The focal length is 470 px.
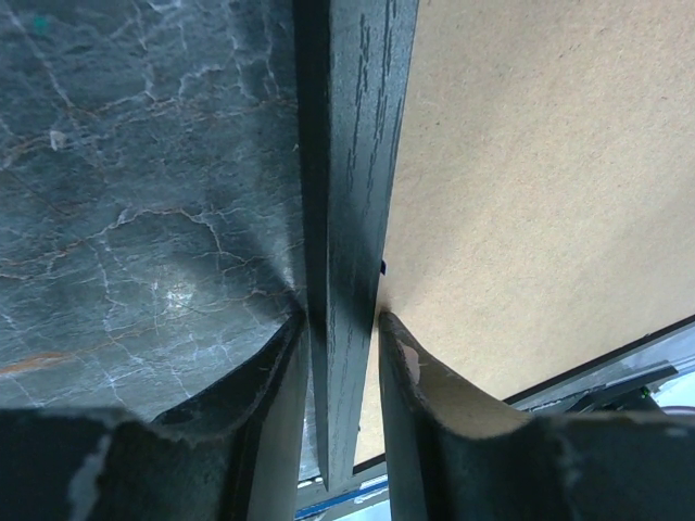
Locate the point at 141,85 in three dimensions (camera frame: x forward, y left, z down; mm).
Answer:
(76, 34, -29)

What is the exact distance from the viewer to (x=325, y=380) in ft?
0.55

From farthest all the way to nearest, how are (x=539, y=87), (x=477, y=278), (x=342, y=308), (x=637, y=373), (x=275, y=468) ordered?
(x=637, y=373) > (x=477, y=278) > (x=342, y=308) > (x=539, y=87) > (x=275, y=468)

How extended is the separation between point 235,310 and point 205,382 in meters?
0.04

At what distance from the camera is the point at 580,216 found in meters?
0.15

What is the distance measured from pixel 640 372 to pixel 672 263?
0.33 metres

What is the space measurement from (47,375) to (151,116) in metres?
0.08

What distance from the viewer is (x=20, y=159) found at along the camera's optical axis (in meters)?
0.08

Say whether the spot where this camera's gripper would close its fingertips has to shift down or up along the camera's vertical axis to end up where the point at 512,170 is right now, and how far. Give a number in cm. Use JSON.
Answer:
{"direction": "up", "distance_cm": 4.2}

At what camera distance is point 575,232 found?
16.0 cm

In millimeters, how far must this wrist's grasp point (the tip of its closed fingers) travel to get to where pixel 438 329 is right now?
45

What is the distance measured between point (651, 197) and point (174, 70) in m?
0.16

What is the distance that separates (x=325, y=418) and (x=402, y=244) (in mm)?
99

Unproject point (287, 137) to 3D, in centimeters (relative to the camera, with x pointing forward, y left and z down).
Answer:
(9.5, 1.2, -2.5)

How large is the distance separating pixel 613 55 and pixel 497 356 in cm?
15.2

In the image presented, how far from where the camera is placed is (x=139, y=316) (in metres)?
0.12

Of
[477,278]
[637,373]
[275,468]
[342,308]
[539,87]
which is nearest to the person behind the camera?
[275,468]

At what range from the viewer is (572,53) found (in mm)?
101

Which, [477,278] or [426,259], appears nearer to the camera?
[426,259]

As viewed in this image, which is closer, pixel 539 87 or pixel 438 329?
pixel 539 87

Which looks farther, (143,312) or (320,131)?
(143,312)

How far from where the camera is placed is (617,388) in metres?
0.49

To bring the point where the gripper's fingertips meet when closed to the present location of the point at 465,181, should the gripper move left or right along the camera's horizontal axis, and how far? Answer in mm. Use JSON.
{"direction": "right", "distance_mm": 32}

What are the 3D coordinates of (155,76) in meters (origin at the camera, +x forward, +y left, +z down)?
(0.076, 0.031, -0.030)

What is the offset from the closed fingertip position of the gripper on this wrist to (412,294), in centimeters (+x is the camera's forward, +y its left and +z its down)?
(0.0, -2.2, -0.8)

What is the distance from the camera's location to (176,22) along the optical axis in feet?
0.23

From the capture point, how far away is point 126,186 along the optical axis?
8.9 centimetres
